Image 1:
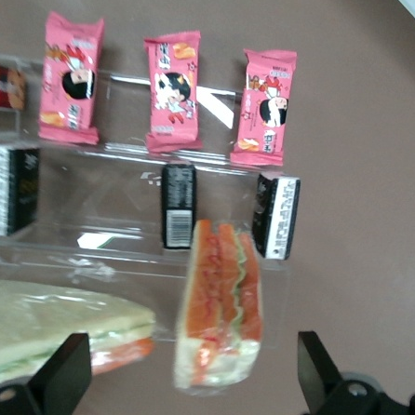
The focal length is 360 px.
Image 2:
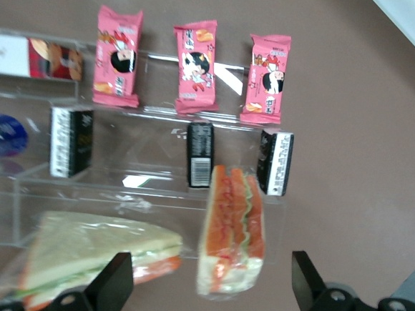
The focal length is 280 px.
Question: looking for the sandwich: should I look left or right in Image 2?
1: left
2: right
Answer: 1: left

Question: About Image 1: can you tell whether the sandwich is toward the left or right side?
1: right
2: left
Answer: 2: left

